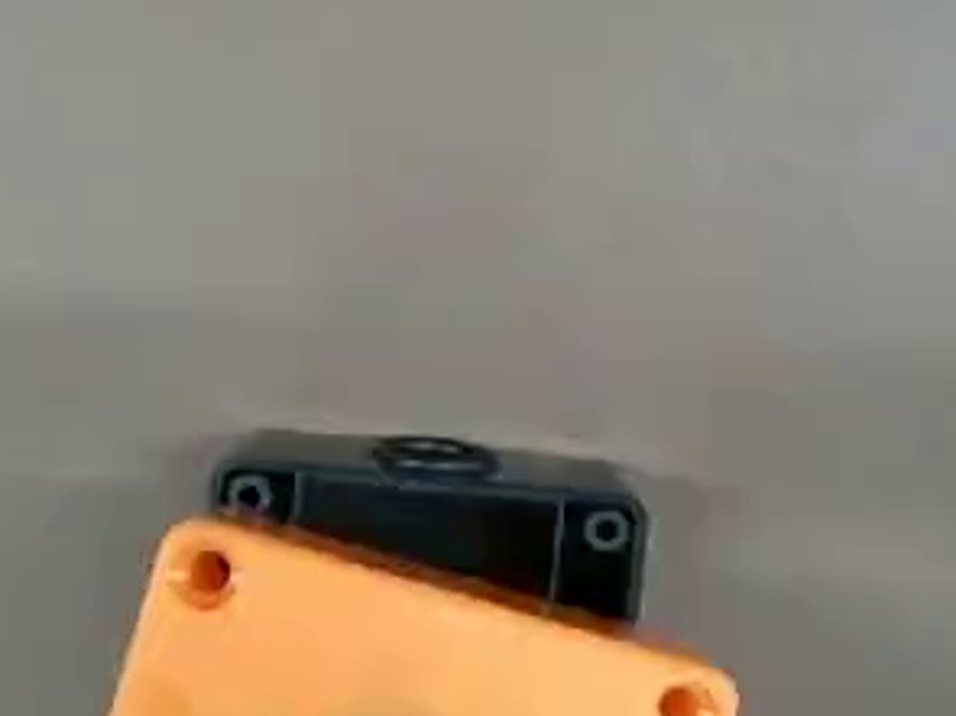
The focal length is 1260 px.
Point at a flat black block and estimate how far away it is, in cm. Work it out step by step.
Pixel: (429, 513)
Endpoints: (240, 442), (643, 552)
Size in the image = √((643 − 240)² + (552 − 442)²) = 418 px
Real size ≈ 6.7 cm
Distance from the camera = focal length × real size / size in the image = 1260 × 6.7 / 418 = 20.2 cm
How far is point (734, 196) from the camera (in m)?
0.22
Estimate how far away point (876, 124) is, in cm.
22.1
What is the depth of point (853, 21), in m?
0.22
